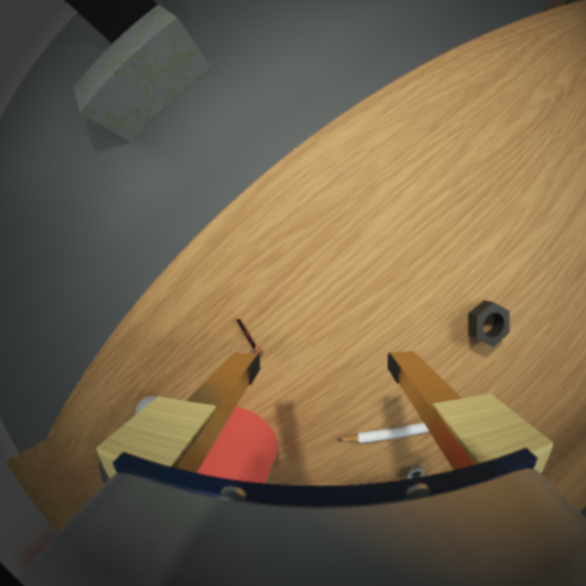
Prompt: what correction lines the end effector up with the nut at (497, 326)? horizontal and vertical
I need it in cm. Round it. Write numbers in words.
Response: right: fourteen centimetres and up: zero centimetres

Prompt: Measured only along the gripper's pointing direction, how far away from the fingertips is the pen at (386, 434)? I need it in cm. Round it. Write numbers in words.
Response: six centimetres

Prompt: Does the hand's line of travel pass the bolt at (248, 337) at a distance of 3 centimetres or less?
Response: no

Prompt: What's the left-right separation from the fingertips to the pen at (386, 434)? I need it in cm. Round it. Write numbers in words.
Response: right: five centimetres

